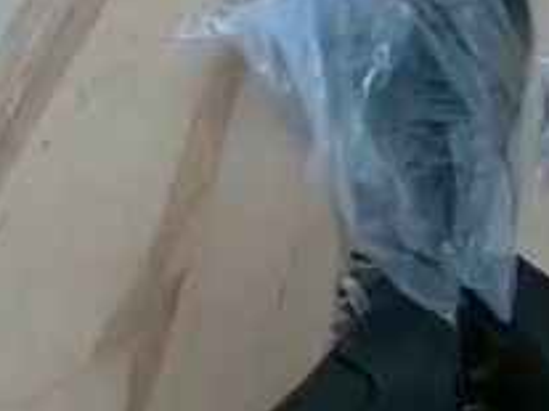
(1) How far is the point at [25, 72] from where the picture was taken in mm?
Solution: 246 mm.
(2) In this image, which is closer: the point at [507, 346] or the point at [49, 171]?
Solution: The point at [507, 346].
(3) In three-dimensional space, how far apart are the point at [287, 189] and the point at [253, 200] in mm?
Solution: 10 mm.
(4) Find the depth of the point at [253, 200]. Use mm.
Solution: 226 mm.
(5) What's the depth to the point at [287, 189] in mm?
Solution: 231 mm.
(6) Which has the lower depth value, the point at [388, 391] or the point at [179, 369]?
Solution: The point at [388, 391].
